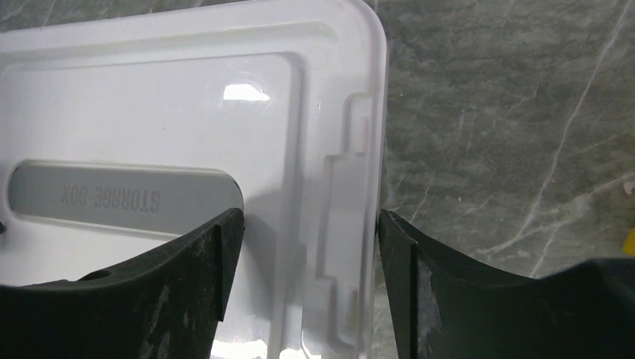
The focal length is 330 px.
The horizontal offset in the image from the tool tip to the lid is 3.7 centimeters to the left.
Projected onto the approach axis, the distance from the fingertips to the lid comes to 5.0 centimeters.
